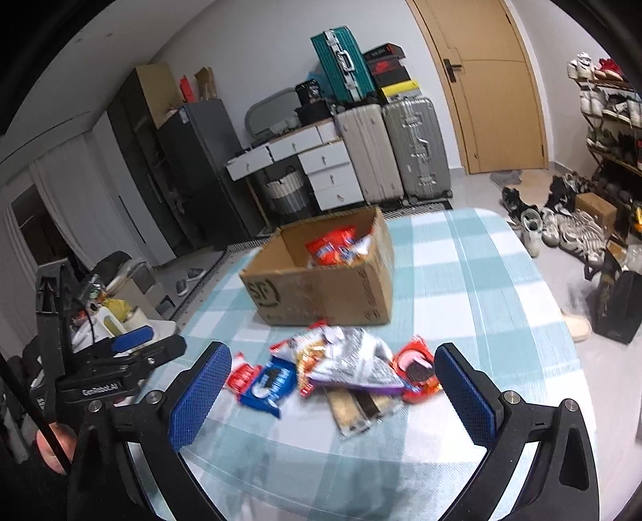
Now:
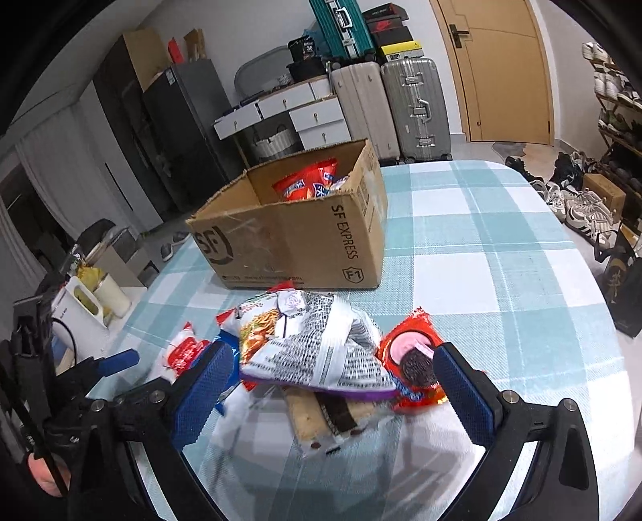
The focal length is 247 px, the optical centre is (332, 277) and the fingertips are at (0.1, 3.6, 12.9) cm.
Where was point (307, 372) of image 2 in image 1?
[350, 375]
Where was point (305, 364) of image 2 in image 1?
[350, 370]
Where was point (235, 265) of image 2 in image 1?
[280, 308]
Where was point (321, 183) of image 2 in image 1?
[345, 246]
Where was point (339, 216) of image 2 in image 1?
[363, 277]
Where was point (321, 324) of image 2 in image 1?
[356, 347]
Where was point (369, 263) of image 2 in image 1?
[383, 307]
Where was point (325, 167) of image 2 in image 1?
[346, 232]
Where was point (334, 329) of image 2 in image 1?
[365, 350]
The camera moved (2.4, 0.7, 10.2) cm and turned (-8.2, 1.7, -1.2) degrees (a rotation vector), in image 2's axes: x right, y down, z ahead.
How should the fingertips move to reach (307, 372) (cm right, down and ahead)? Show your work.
Same point in image 1: (350, 375)
Lens distortion: too large to triangulate
Depth by eye ≈ 13.9 cm
Right of the camera ≈ -1.5 cm
Down from the camera ≈ 5.7 cm
Offset = (right, down, depth) - fingertips = (-1.5, 5.7, 13.9) - (0.1, 3.6, 12.9) = (-1.6, 2.1, 1.0) cm
Between the fingers? no
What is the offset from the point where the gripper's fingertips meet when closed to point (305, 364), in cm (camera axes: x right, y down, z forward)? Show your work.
Same point in image 1: (350, 370)
Lens distortion: small
Without the rotation = (350, 370) rotated by (8.2, -1.7, 1.2) degrees = (341, 332)
Shift in x = 341 - 305 = 36 px
Pixels from centre = 341 - 332 = 9 px
Depth = (focal length * move right - pixels from centre * move ahead) / shift = (247 * 2.4 - 9 * 10.2) / 36 = (592.8 - 91.8) / 36 = 501 / 36 = 13.9 cm
Right of the camera ≈ -1.6 cm
Down from the camera ≈ 5.2 cm
Offset = (right, down, depth) - fingertips = (-1.6, 5.2, 13.9) - (0.1, 3.6, 12.9) = (-1.7, 1.6, 1.0) cm
Between the fingers? maybe
